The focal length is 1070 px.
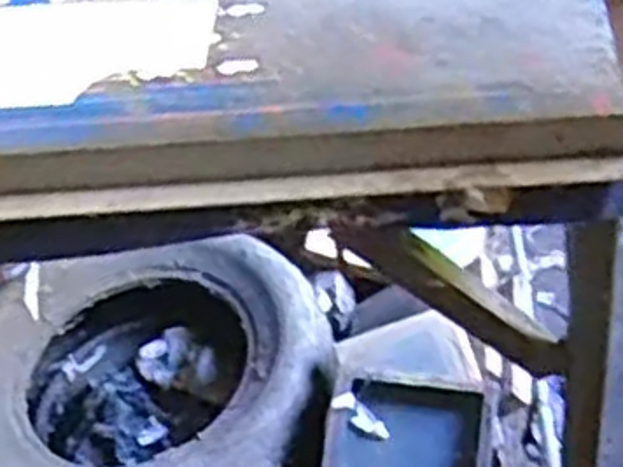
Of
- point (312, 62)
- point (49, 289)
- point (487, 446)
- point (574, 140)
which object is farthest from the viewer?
point (49, 289)

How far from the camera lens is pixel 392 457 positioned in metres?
1.533

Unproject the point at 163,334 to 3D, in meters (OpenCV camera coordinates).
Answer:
(-0.252, 0.176, 1.879)

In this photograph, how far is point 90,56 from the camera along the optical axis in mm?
1056

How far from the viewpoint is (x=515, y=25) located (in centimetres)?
100.2

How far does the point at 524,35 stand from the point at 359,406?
73.2 centimetres

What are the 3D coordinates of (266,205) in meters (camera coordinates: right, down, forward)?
(-0.037, -0.024, 0.922)

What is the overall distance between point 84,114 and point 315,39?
0.222 meters

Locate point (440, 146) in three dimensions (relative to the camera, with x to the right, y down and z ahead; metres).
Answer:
(0.104, -0.071, 0.862)

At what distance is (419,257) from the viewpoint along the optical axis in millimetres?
1000

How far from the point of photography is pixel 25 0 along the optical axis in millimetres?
1156

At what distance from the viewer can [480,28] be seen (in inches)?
39.55

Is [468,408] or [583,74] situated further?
[468,408]

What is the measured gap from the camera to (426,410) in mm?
1551

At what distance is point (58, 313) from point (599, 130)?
47.97 inches

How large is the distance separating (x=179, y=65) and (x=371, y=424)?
2.342ft

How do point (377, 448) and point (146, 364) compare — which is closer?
point (377, 448)

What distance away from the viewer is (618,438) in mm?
1640

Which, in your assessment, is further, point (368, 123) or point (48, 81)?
point (48, 81)

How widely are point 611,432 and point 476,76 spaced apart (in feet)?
2.934

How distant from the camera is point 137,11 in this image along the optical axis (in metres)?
1.104

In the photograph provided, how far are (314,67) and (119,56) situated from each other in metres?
0.194

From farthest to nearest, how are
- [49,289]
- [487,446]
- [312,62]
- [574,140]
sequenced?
[49,289] → [487,446] → [312,62] → [574,140]
